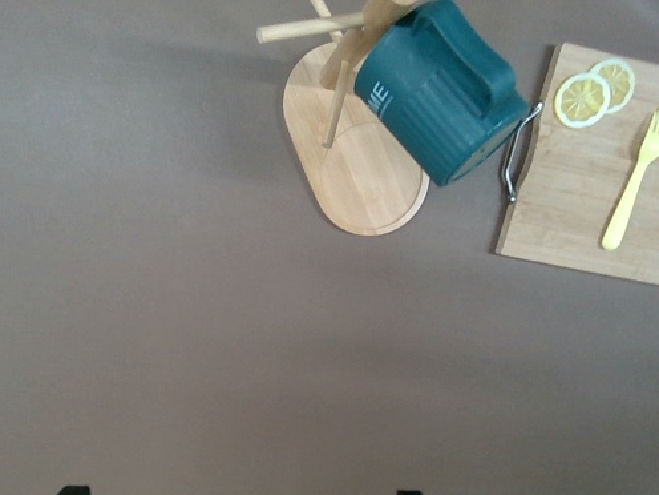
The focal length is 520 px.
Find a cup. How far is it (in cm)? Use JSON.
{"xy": [439, 92], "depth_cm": 33.0}
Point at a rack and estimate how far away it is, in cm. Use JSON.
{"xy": [359, 181], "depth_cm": 59.7}
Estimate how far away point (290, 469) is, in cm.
70.2
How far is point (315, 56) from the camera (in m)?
0.560
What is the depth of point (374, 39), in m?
0.370
